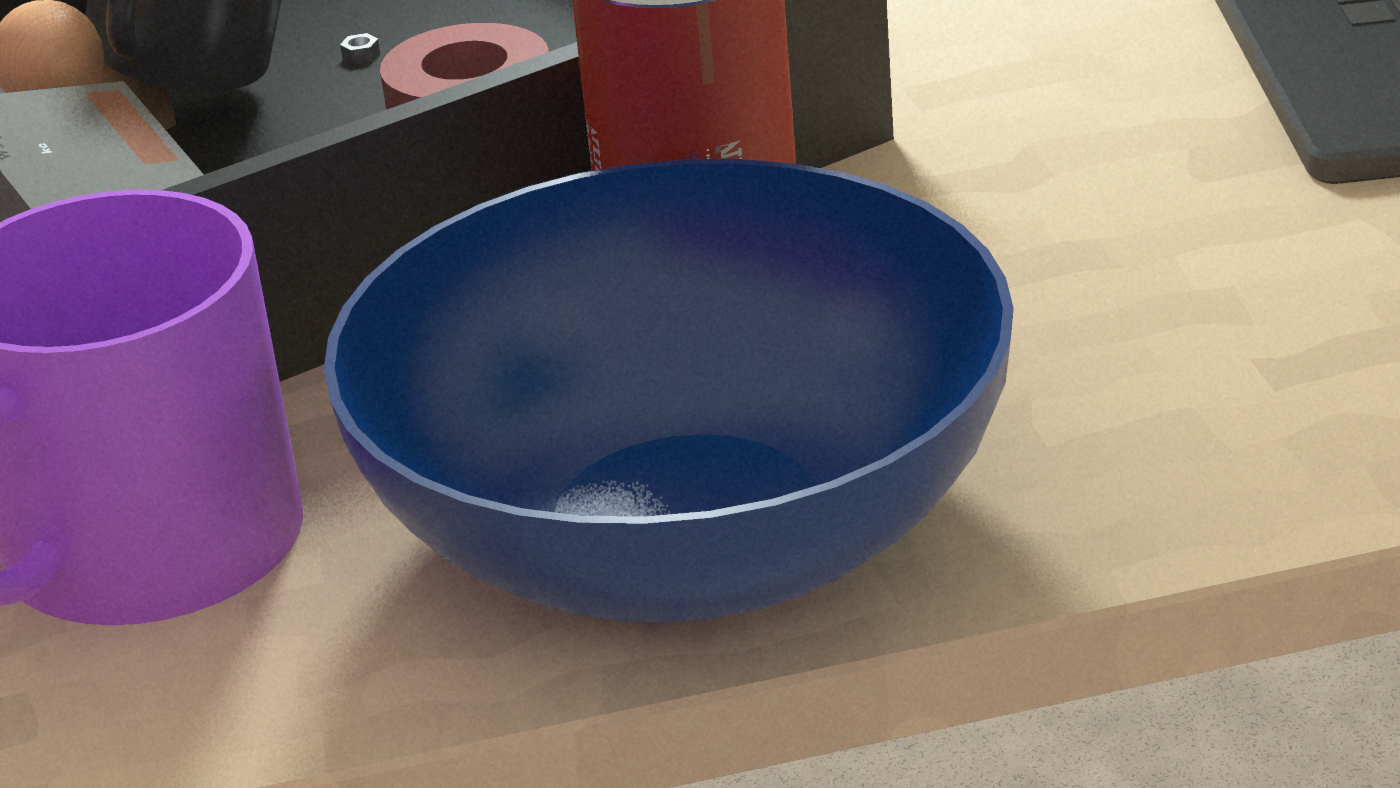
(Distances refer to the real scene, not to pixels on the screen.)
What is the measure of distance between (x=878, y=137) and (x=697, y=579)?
12.76 inches

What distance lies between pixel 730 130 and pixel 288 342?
159 mm

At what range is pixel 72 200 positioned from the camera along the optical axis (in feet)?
2.80

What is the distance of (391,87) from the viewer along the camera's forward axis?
1.05m

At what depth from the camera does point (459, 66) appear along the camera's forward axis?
1.09m

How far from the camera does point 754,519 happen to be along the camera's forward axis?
736 mm

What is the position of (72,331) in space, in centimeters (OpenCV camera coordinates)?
(-18.9, -1.9, 87.2)

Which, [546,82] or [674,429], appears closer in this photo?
[674,429]

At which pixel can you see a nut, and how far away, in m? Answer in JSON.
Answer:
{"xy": [360, 49], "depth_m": 1.116}

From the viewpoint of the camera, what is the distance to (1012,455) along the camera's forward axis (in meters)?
0.86

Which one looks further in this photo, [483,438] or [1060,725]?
[1060,725]

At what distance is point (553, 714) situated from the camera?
2.557 feet

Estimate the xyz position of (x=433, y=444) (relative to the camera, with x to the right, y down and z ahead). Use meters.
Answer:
(-0.078, 0.015, 0.853)

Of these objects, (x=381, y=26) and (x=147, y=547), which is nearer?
(x=147, y=547)

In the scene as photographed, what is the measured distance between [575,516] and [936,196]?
0.995 feet

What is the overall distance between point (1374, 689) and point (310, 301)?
1071 mm

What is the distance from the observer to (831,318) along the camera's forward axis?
887 mm

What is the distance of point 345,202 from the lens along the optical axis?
0.92 meters

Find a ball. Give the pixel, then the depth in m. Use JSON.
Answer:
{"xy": [48, 48], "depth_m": 1.017}
